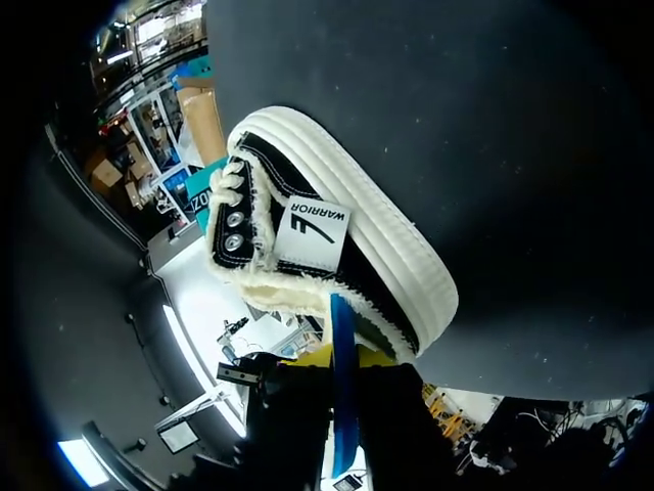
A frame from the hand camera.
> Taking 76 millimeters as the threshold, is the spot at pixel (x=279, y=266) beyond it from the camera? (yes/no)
yes
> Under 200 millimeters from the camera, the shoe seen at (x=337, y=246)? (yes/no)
yes
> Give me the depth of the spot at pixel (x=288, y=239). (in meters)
approximately 0.118 meters
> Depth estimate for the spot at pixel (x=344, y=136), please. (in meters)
approximately 0.116 meters
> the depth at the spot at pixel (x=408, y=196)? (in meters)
approximately 0.106 meters
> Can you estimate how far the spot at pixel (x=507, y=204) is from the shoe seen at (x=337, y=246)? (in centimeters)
approximately 8.5 centimeters
